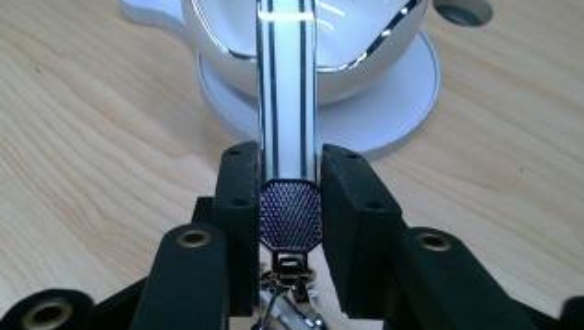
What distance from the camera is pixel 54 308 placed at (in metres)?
0.06

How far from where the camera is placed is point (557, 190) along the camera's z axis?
0.26 m

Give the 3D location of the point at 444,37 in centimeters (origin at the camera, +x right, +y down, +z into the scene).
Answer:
(11.9, -10.0, 32.5)

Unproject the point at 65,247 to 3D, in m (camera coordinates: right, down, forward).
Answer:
(-0.125, 0.046, 0.210)

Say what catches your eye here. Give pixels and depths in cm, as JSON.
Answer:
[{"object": "white bowl", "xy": [363, 17], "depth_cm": 26.0}, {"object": "keychain strap", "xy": [282, 54], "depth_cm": 10.3}]

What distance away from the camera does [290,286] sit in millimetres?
106

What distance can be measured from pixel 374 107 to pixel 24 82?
242 millimetres

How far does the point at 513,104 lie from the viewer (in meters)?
0.29

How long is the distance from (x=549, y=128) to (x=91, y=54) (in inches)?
12.92

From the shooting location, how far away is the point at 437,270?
0.220 feet

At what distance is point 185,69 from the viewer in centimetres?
28.4

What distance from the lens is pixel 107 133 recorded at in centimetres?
25.0

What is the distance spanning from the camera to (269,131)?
0.349 ft

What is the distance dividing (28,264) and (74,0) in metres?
0.22

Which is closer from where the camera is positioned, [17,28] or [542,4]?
[17,28]

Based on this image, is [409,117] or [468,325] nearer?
[468,325]

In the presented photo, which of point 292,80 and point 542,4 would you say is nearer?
point 292,80

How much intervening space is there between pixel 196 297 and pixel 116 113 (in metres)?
0.23
